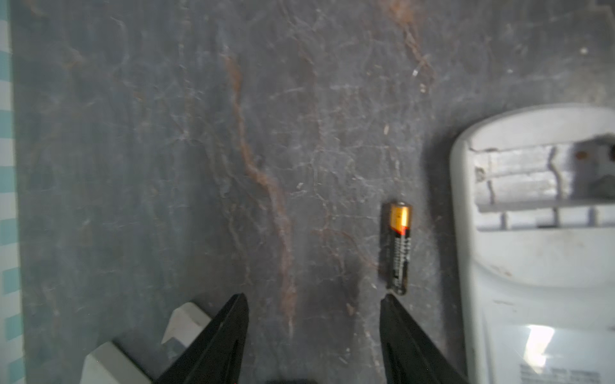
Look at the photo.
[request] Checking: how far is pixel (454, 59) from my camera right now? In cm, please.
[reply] 10 centimetres
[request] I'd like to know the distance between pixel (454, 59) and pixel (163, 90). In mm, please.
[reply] 185 millimetres
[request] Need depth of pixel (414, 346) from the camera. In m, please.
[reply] 0.07 metres
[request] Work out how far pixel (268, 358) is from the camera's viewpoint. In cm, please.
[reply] 15 centimetres
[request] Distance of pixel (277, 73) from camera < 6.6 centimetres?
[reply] no
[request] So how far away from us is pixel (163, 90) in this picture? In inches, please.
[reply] 6 inches
